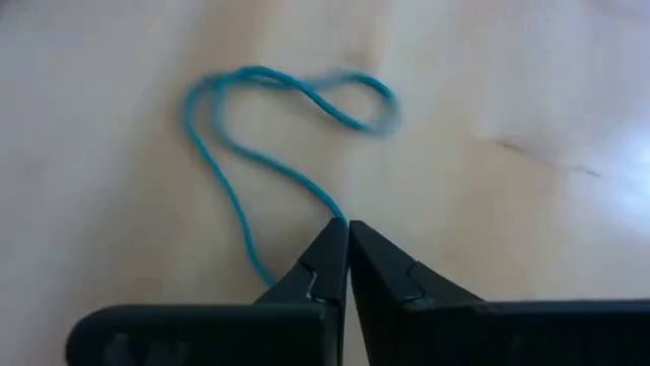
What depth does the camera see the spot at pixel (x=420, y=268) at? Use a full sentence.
The camera's distance to the spot at pixel (x=420, y=268) comes out to 7.1 centimeters.
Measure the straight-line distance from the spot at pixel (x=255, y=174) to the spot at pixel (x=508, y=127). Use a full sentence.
distance from the spot at pixel (x=255, y=174) to the spot at pixel (x=508, y=127) is roughly 9.8 centimeters
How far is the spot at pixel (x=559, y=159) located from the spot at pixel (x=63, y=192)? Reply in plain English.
Straight-line distance, the spot at pixel (x=559, y=159) to the spot at pixel (x=63, y=192): 17.1 centimeters.
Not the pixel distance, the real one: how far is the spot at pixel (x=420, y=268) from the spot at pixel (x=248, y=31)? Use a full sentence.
The spot at pixel (x=420, y=268) and the spot at pixel (x=248, y=31) are 10.3 centimeters apart.
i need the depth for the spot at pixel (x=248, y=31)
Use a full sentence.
Looking through the camera, the spot at pixel (x=248, y=31) is about 12.2 centimeters away.
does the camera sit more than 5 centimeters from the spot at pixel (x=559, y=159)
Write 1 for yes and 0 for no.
1
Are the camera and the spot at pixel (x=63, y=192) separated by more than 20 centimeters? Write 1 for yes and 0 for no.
0
